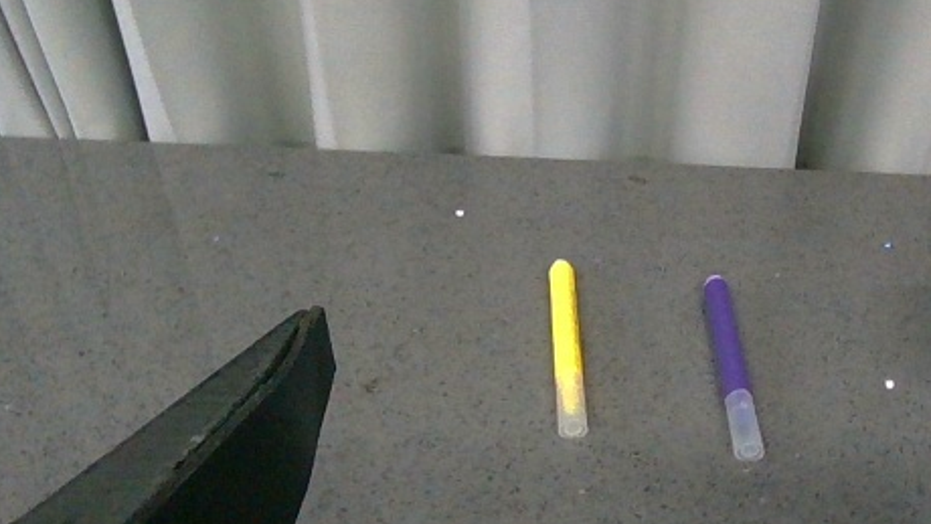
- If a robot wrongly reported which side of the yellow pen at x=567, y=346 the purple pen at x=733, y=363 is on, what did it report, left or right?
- left
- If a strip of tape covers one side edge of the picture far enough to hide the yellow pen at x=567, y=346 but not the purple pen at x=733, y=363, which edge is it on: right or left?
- left
